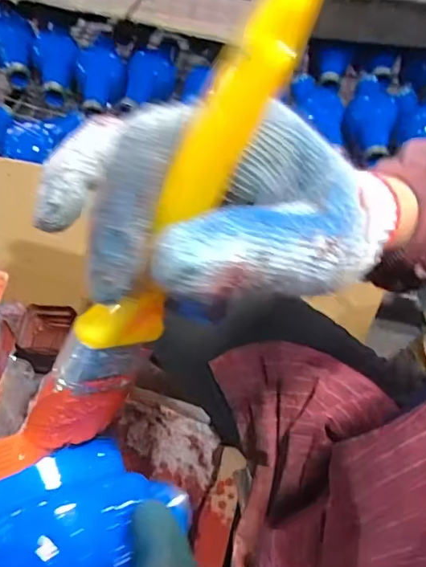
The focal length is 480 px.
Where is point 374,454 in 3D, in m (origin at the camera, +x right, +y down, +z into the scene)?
(0.090, 0.096, 0.262)

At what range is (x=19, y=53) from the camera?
1.036m

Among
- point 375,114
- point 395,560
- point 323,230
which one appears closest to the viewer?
point 323,230

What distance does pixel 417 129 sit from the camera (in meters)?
0.972

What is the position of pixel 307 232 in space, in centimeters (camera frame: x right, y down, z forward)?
(2.9, -1.5, 15.4)

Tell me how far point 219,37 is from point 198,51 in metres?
0.255

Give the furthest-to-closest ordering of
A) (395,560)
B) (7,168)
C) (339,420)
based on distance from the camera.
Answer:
(7,168) > (339,420) > (395,560)

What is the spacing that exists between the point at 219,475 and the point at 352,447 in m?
0.459

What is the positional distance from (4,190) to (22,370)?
0.309 m

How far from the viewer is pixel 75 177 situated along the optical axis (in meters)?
0.181

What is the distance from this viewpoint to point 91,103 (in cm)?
95.2

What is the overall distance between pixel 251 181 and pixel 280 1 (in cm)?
4.7

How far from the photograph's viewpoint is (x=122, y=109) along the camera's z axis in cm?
101.3

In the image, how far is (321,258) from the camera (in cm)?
15.6

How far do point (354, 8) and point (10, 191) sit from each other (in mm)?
663

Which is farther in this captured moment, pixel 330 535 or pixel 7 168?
pixel 7 168

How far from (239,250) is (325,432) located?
269 mm

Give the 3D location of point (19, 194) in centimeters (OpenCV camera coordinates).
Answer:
(-31.6, -14.1, 79.4)

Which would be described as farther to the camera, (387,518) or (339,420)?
(339,420)

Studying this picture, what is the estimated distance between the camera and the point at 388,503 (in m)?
0.237

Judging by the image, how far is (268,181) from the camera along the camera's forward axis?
0.153 metres

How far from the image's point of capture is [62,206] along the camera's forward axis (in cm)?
17.6

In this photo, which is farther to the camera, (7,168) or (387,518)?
(7,168)
